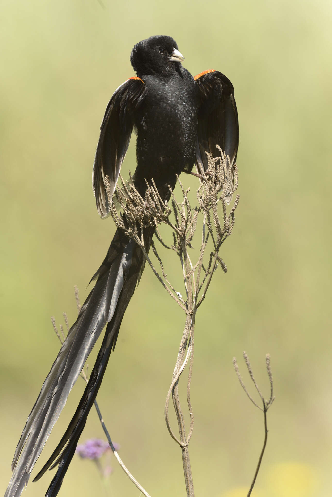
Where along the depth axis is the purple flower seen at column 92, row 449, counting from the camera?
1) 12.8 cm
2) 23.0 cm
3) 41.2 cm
3
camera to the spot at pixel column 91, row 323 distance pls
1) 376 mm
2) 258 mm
1
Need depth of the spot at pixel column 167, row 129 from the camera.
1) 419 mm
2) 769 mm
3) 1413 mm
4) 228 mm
1
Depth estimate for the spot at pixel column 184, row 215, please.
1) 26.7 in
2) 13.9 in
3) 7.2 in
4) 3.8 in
2
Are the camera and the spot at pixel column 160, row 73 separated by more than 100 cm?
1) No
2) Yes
1
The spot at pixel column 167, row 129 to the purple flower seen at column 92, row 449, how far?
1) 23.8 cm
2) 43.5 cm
1
